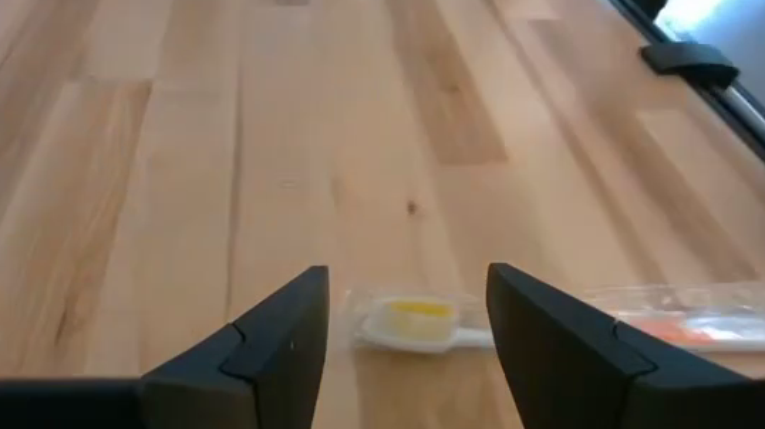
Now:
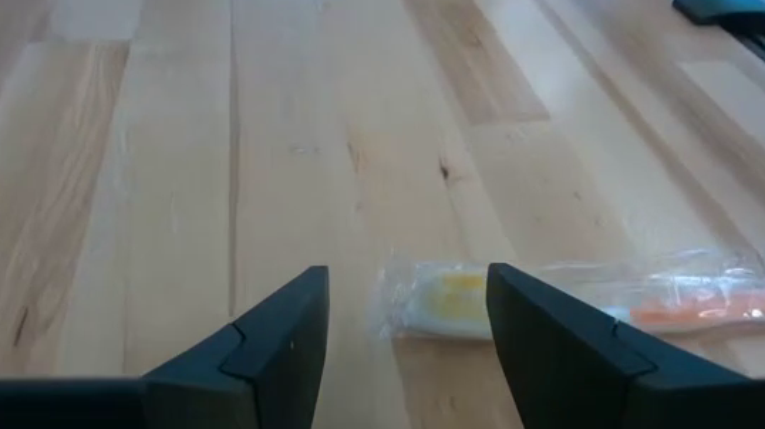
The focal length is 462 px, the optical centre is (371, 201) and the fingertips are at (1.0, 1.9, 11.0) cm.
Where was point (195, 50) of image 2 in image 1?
[208, 87]
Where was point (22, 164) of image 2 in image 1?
[61, 191]
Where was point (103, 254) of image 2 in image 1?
[125, 269]
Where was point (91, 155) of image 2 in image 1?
[117, 184]
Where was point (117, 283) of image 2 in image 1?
[136, 294]
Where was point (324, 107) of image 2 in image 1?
[314, 145]
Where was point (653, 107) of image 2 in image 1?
[605, 154]
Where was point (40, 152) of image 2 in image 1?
[76, 181]
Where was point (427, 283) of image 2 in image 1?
[385, 303]
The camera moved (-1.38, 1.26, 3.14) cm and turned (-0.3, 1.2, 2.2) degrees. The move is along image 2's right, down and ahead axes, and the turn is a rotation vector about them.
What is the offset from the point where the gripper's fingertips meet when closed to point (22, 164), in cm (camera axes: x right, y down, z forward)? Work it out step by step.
Match in image 1: (61, 191)
Lens distortion: small
Without the rotation = (61, 191) rotated by (0.3, -1.2, -2.2) degrees = (47, 201)
Disparity in y = 201 - 164 = 37 px
Pixels from centre = 201 - 201 = 0 px
Depth = (focal length · move down - pixels from centre · move ahead) / disparity = (462 · 1.26 - 0 · 3.14) / 37 = (582.12 - 0) / 37 = 582.12 / 37 = 15.7 cm
Right of the camera = (x - centre x) · depth / focal length = (22 - 371) · 15.7 / 462 = -11.9 cm
Down from the camera = (y - centre y) · depth / focal length = (164 - 201) · 15.7 / 462 = -1.3 cm
Offset = (right, down, depth) - fingertips = (-11.9, -1.3, 15.7) - (1.0, 1.9, 11.0) = (-12.9, -3.2, 4.7) cm
Between the fingers? no
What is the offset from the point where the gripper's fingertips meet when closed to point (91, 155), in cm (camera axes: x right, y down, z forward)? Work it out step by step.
Match in image 1: (117, 184)
Lens distortion: small
Without the rotation = (117, 184) rotated by (0.3, -1.2, -2.2) degrees = (104, 191)
Disparity in y = 191 - 155 = 36 px
Pixels from centre = 191 - 201 = -10 px
Depth = (focal length · move down - pixels from centre · move ahead) / disparity = (462 · 1.26 - (-10) · 3.14) / 36 = (582.12 - (-31.4)) / 36 = 613.52 / 36 = 17.0 cm
Right of the camera = (x - centre x) · depth / focal length = (91 - 371) · 17.0 / 462 = -10.3 cm
Down from the camera = (y - centre y) · depth / focal length = (155 - 201) · 17.0 / 462 = -1.7 cm
Offset = (right, down, depth) - fingertips = (-10.3, -1.7, 17.0) - (1.0, 1.9, 11.0) = (-11.3, -3.6, 6.0) cm
Between the fingers? no
